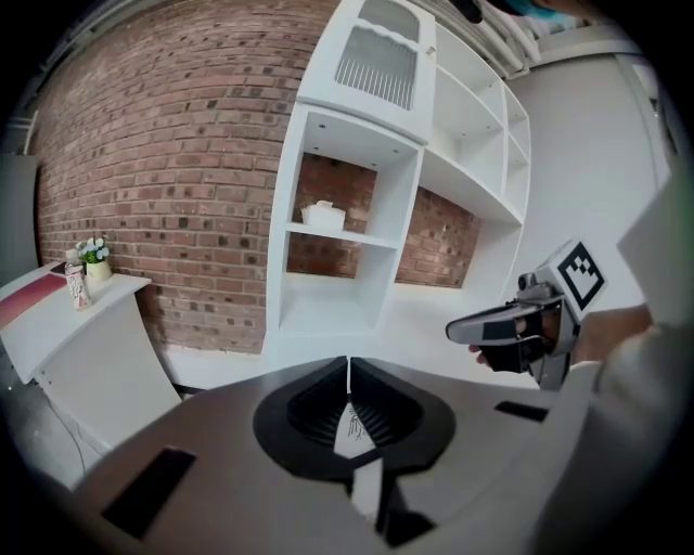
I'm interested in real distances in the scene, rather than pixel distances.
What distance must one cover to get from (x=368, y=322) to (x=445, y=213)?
73.1 centimetres

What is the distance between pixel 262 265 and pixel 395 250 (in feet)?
1.622

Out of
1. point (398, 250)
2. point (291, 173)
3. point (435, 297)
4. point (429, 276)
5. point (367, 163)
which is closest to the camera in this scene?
point (291, 173)

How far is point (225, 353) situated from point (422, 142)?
1.115 metres

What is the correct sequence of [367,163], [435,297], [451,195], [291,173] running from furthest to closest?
1. [435,297]
2. [451,195]
3. [367,163]
4. [291,173]

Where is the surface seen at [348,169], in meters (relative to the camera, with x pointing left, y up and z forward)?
(-0.008, 0.416, 0.569)

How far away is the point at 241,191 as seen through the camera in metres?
0.489

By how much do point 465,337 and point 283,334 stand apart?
0.363 metres

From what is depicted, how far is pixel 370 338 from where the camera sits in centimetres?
42.6

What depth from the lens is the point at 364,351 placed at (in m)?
0.373

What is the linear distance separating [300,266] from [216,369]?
71.4 centimetres

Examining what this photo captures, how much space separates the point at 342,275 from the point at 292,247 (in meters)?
0.242

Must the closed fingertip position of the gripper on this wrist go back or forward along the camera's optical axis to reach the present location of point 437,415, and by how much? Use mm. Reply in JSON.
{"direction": "back", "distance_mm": 69}

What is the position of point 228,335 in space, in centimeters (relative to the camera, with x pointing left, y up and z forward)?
(55.7, -27.8, 64.8)

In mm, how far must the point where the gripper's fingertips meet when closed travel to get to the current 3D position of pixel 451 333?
127

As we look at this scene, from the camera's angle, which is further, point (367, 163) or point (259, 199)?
point (259, 199)

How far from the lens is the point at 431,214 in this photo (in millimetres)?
748

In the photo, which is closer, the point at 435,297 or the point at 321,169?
the point at 321,169

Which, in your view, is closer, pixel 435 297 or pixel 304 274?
pixel 304 274

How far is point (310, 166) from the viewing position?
0.528 metres

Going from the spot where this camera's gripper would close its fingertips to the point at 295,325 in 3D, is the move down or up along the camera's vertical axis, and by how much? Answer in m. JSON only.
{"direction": "down", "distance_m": 0.071}

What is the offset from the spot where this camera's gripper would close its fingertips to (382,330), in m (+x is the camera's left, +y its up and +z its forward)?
(-0.099, -0.109, 0.365)

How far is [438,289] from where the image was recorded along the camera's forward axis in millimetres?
803

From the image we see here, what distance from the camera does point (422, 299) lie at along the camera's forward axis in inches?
30.85

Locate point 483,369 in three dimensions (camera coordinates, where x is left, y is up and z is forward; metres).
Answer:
(-0.386, -0.263, 0.347)

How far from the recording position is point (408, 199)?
1.156 feet

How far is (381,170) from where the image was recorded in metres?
0.488
